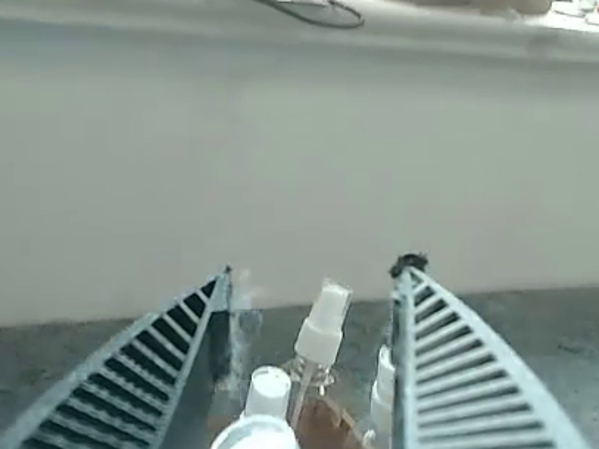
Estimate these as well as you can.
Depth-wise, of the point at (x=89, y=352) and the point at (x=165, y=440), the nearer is the point at (x=165, y=440).
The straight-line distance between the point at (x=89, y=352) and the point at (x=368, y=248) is ten inches.
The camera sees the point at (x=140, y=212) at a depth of twenty inches.
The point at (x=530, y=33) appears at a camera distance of twenty-two inches.
